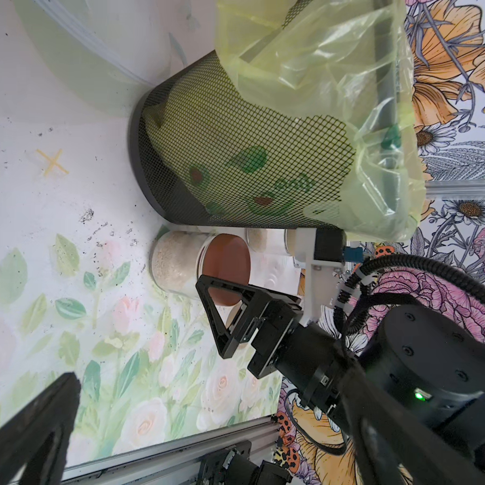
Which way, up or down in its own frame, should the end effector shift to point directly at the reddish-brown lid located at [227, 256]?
Move down.
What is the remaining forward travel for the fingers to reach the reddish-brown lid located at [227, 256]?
About 21.6 centimetres.
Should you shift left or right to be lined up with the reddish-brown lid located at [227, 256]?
Should be right.
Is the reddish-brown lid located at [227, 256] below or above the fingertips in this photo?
The reddish-brown lid located at [227, 256] appears above the fingertips in the photo.
